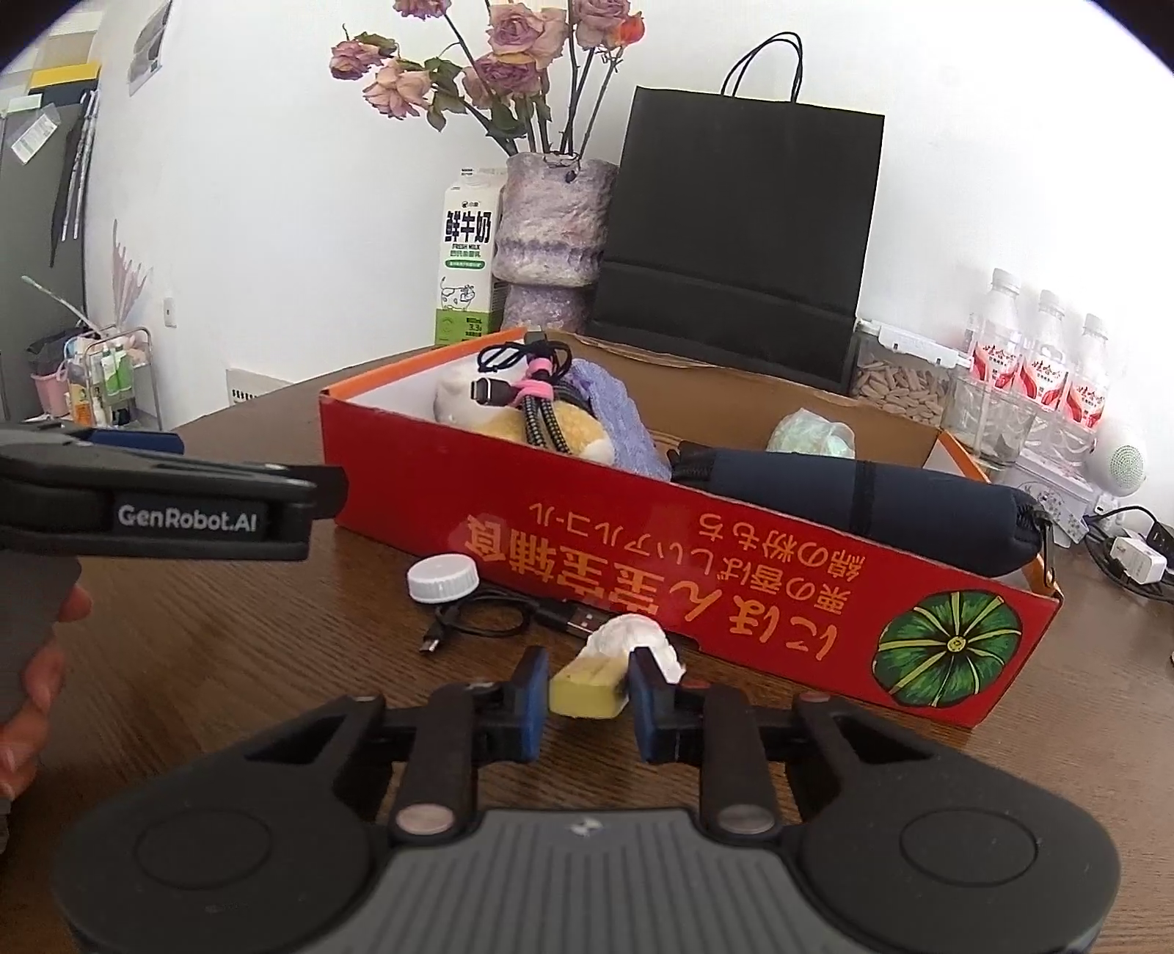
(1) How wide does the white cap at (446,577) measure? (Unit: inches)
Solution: Approximately 1.2 inches.
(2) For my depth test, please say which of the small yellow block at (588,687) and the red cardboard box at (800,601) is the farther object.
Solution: The red cardboard box.
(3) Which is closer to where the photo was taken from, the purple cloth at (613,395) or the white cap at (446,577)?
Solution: The white cap.
